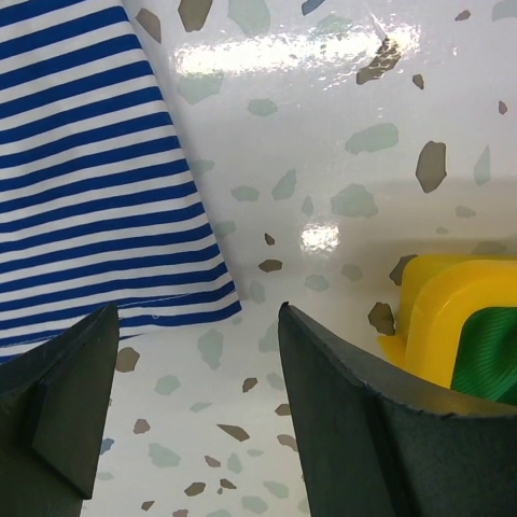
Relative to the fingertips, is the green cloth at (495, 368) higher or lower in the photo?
In the photo, the green cloth at (495, 368) appears lower than the fingertips.
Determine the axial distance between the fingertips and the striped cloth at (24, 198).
0.063 meters along the approach axis.
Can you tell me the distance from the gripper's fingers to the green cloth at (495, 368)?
The gap is 0.116 meters.
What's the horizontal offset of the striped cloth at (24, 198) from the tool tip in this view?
0.079 meters left or so.
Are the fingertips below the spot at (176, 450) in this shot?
No.
